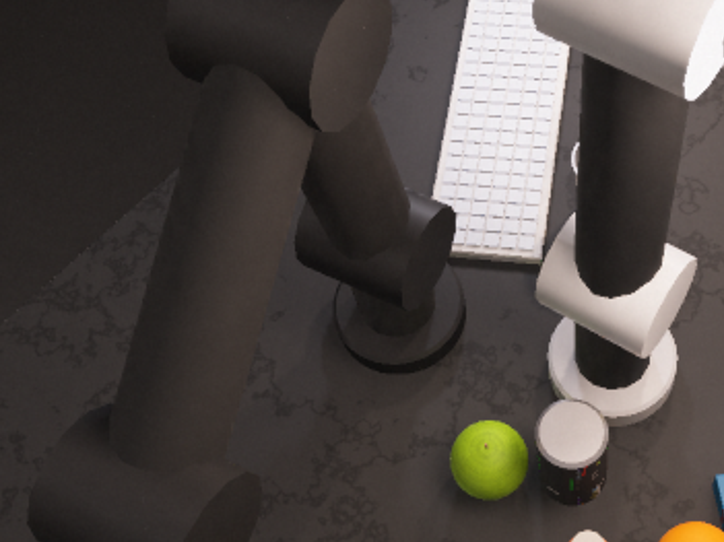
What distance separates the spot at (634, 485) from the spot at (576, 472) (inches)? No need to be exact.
5in
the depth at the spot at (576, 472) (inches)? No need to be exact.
41in
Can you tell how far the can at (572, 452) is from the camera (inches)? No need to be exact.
40in
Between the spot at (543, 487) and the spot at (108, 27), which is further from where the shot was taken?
the spot at (108, 27)
